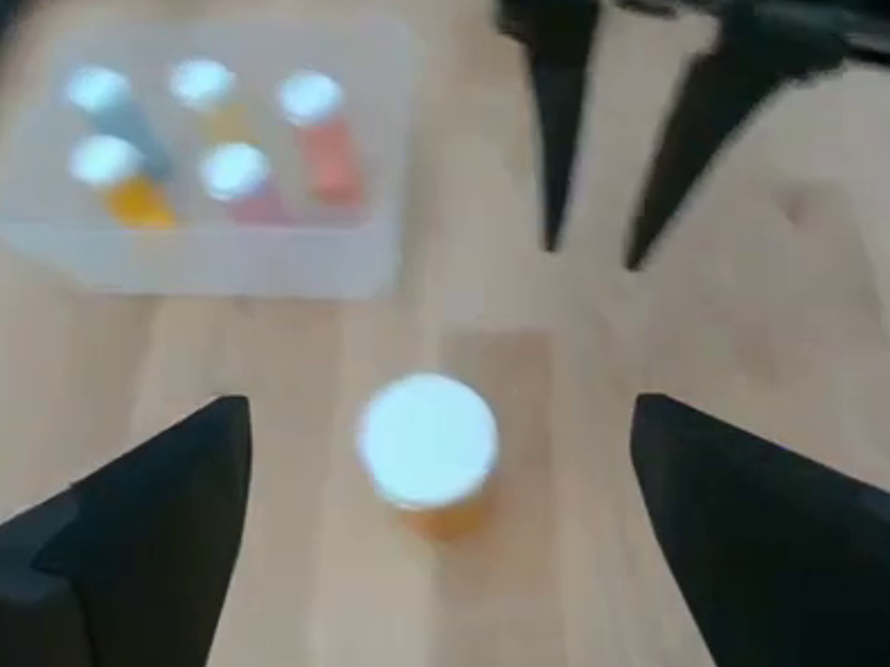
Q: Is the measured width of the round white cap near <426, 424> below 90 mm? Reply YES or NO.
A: YES.
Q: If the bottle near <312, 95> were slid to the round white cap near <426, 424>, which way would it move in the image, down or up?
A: down
